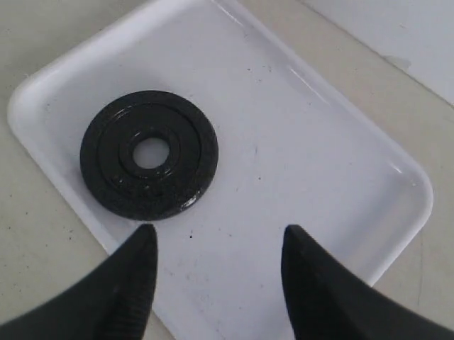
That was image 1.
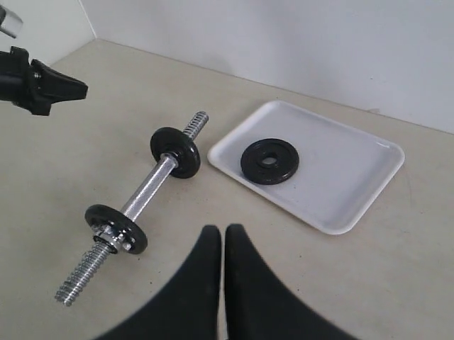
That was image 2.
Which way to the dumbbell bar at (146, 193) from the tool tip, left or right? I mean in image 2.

left

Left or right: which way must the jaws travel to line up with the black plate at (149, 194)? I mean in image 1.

Going by the photo, left.

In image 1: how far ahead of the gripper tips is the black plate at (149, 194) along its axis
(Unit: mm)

About 106 millimeters.

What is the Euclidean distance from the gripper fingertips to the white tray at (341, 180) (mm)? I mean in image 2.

Distance is 435 millimeters.

